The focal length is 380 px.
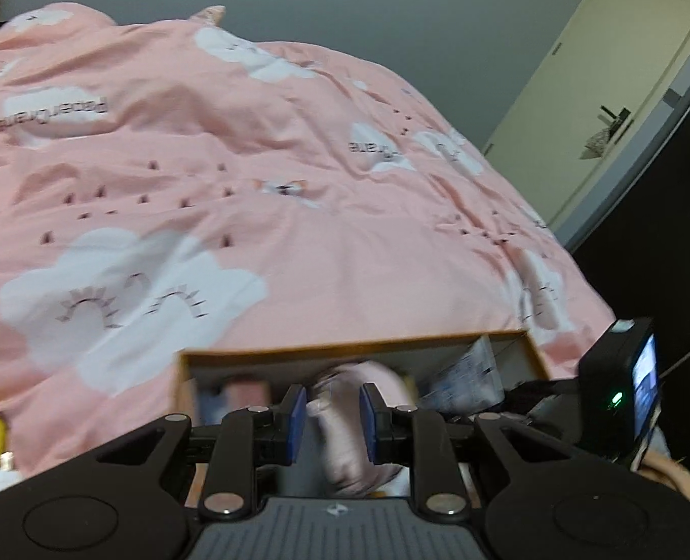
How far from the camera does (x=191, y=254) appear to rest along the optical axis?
366mm

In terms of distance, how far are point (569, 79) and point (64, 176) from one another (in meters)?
2.50

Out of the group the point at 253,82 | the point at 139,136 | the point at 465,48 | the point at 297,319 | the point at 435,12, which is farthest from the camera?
the point at 465,48

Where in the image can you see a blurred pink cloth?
(354,423)

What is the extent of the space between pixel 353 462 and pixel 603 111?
7.399 ft

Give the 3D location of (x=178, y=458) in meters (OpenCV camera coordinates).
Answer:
(-0.039, 0.041, 0.075)

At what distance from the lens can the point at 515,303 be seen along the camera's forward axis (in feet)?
1.66

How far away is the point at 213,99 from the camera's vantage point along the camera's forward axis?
1.605 feet

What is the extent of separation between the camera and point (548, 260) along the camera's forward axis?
0.54 metres

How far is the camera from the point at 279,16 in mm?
1514

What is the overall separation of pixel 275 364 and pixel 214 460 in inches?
5.72

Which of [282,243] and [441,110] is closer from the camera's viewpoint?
[282,243]

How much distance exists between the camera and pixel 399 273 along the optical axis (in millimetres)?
418

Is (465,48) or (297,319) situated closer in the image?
(297,319)

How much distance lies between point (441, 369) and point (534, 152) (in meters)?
2.24

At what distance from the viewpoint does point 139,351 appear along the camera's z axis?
0.28m

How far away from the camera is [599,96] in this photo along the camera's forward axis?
5.262 ft

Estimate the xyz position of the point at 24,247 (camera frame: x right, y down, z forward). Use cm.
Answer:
(-29.8, -3.6, 25.8)
